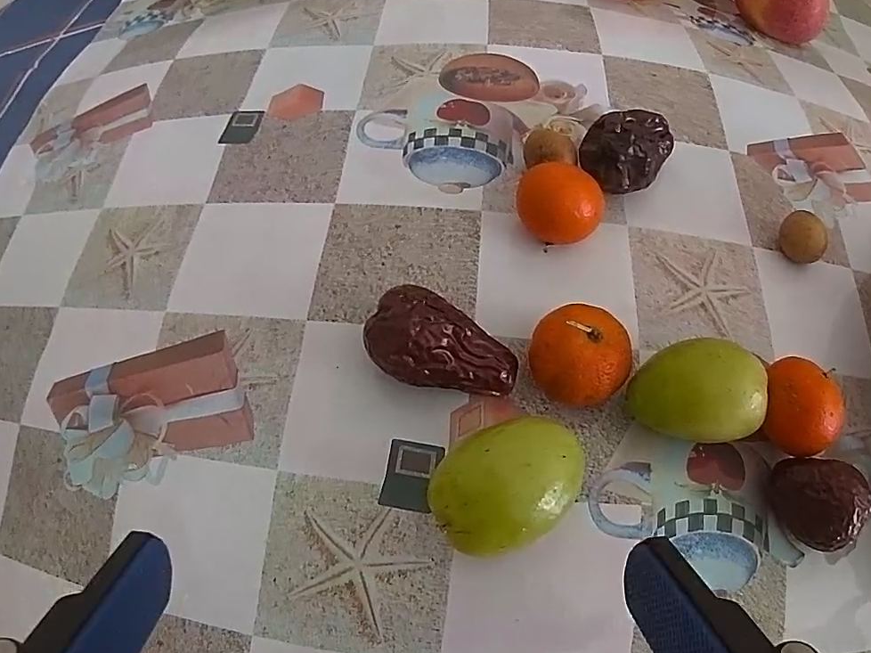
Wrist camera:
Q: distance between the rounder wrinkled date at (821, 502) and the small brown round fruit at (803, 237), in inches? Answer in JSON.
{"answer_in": 4.7}

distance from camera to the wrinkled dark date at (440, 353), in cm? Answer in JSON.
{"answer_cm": 17.8}

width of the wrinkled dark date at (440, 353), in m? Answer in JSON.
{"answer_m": 0.029}

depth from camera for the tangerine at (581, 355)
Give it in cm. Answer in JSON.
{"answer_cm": 16.9}

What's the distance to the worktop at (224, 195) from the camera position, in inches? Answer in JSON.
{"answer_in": 9.6}

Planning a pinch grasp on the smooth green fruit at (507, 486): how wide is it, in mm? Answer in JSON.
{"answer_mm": 48}

